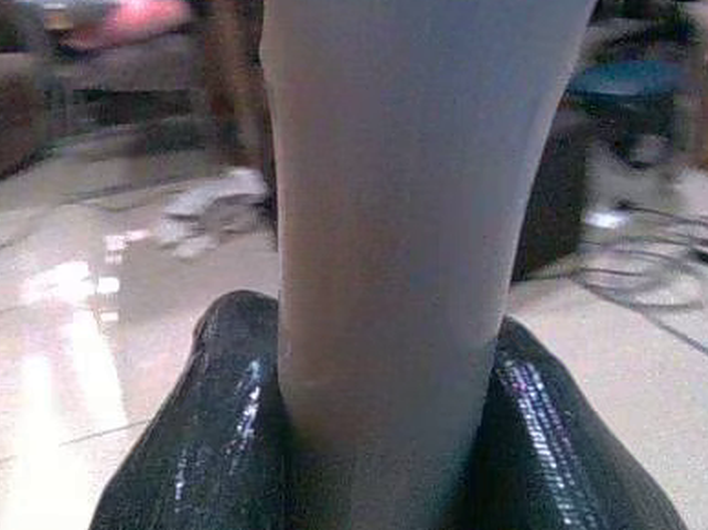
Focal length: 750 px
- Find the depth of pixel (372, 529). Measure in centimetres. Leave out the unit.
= 7.1
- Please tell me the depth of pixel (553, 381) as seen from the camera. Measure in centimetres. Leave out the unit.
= 7.5
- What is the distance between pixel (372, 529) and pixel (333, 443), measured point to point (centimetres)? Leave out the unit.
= 1.1
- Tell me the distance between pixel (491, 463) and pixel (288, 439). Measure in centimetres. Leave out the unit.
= 1.9
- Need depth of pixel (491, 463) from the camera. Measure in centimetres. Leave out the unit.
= 6.9
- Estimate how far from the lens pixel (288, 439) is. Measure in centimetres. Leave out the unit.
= 6.9
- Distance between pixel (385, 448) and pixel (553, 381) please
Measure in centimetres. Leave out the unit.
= 2.0
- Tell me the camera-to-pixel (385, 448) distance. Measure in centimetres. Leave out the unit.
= 6.6
